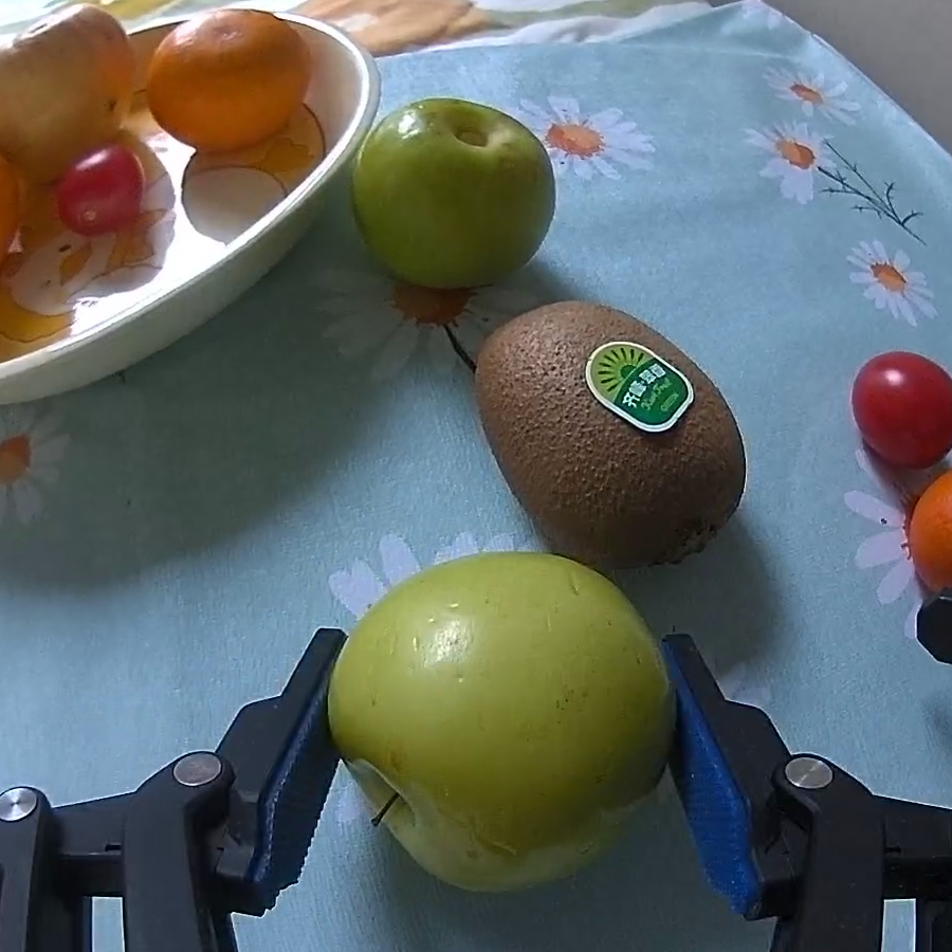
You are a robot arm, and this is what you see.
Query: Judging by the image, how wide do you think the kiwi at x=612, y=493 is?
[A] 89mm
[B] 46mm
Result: B
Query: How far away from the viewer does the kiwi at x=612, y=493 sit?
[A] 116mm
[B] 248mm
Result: A
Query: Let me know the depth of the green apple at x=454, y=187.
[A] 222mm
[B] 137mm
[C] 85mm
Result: B
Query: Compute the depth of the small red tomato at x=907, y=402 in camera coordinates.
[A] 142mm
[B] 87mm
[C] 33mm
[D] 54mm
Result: A
